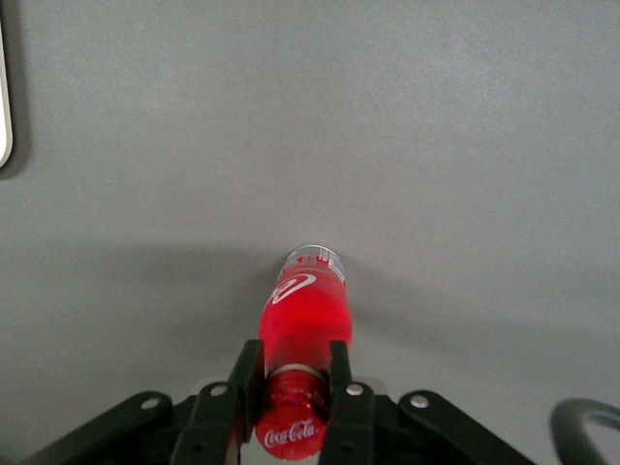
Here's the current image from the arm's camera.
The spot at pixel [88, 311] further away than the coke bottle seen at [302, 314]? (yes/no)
Yes
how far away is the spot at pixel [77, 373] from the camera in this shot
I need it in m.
0.337 m
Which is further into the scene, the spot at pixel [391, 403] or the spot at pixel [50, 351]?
The spot at pixel [50, 351]
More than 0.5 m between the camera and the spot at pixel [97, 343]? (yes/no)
No
